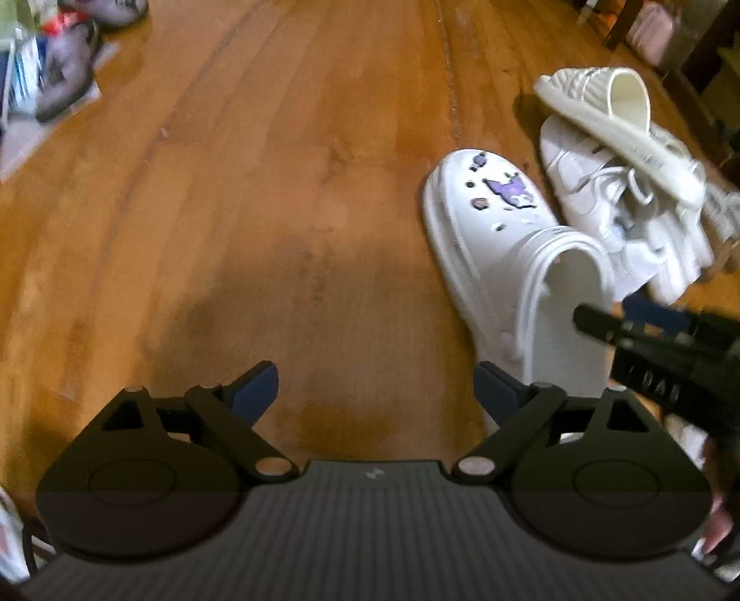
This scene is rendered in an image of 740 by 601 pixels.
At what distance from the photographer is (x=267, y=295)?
0.26 m

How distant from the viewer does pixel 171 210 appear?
0.907 feet

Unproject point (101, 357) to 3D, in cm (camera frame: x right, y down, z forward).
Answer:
(-23.5, 6.1, 22.0)

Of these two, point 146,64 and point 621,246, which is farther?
point 146,64

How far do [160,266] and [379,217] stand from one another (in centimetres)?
19.9

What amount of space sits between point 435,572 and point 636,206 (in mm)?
380

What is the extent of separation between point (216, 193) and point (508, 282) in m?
0.26

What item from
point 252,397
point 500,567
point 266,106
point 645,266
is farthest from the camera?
point 266,106

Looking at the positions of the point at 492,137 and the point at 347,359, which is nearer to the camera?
the point at 347,359

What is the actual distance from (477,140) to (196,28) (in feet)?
1.66

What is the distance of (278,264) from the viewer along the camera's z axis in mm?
271

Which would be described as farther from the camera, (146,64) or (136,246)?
(146,64)

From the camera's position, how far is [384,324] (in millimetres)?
264

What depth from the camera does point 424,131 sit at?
1.131ft

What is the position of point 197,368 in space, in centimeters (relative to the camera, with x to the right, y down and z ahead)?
(-13.5, 6.3, 23.2)

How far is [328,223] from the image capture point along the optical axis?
0.29 m

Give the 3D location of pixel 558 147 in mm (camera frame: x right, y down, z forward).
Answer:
(205, -155, 322)

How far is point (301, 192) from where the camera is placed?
29.8 centimetres

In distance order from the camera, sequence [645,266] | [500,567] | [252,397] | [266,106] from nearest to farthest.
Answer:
[500,567] < [252,397] < [645,266] < [266,106]

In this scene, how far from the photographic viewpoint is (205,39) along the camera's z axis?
38.8cm

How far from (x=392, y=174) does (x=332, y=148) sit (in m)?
0.07

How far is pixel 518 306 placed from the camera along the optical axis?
0.580ft

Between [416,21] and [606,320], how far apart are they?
56.0 cm
